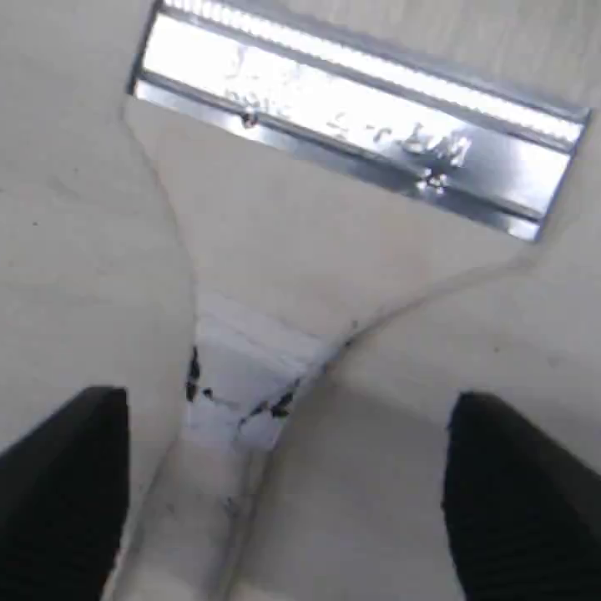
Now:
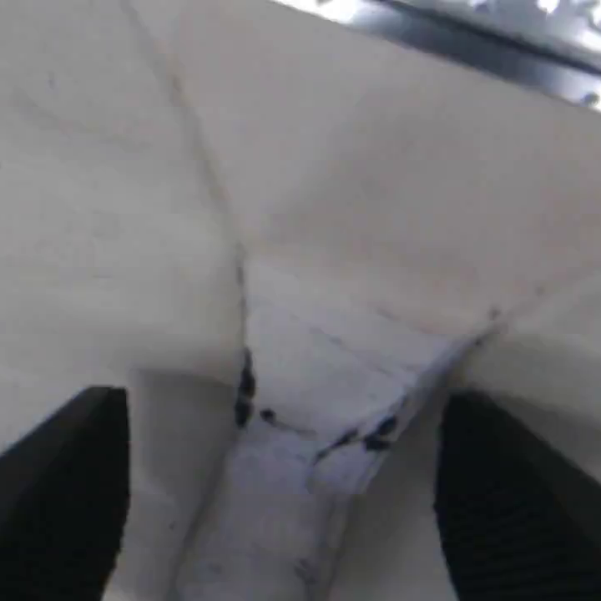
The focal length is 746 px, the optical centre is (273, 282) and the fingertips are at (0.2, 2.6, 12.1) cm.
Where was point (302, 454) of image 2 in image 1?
[230, 420]
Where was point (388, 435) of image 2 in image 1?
[286, 406]
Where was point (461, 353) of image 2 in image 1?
[336, 350]
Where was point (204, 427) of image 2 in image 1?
[165, 402]
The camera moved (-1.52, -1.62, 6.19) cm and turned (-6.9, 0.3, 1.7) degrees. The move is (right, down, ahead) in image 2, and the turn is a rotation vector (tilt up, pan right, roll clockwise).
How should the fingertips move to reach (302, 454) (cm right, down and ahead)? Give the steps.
Match in image 1: (230, 420)
Lens distortion: small
With the camera's turn undone = (230, 420) rotated by (6.9, -0.3, -1.7) degrees = (229, 330)
Disparity in y = 330 − 454 = -124 px
Pixels from centre = 330 − 282 = 48 px
Depth = (focal length × move down − pixels from centre × move ahead) / disparity = (746 × (-1.62) − 48 × 6.19) / (-124) = (-1208.52 − 297.12) / (-124) = -1505.64 / (-124) = 12.1 cm
Right of the camera = (x − centre x) × depth / focal length = (302 − 273) × 12.1 / 746 = 0.5 cm
Down from the camera = (y − centre y) × depth / focal length = (454 − 282) × 12.1 / 746 = 2.8 cm
Offset = (right, down, depth) − fingertips = (0.5, 2.8, 12.1) − (0.2, 2.6, 12.1) = (0.3, 0.2, 0.0) cm
Between the fingers? yes
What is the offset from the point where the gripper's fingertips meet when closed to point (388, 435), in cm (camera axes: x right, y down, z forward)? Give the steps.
Match in image 1: (286, 406)
Lens distortion: small
With the camera's turn undone = (286, 406) rotated by (6.9, -0.3, -1.7) degrees = (284, 315)
Disparity in y = 315 − 435 = -120 px
Pixels from centre = 315 − 282 = 33 px
Depth = (focal length × move down − pixels from centre × move ahead) / disparity = (746 × (-1.62) − 33 × 6.19) / (-120) = (-1208.52 − 204.27) / (-120) = -1412.79 / (-120) = 11.8 cm
Right of the camera = (x − centre x) × depth / focal length = (388 − 273) × 11.8 / 746 = 1.8 cm
Down from the camera = (y − centre y) × depth / focal length = (435 − 282) × 11.8 / 746 = 2.4 cm
Offset = (right, down, depth) − fingertips = (1.8, 2.4, 11.8) − (0.2, 2.6, 12.1) = (1.6, -0.2, -0.3) cm
Between the fingers? yes
